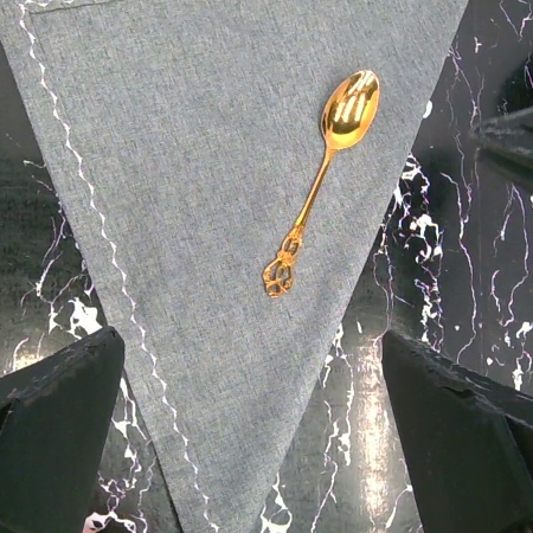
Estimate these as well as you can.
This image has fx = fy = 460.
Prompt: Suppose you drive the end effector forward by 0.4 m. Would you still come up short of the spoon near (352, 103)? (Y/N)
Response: N

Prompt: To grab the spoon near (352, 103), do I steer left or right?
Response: From what I can see, right.

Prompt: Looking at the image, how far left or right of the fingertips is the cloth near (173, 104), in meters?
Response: 0.069 m left, approximately.

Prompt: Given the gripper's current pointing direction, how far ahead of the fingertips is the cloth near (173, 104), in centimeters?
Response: Around 25.7 cm forward.

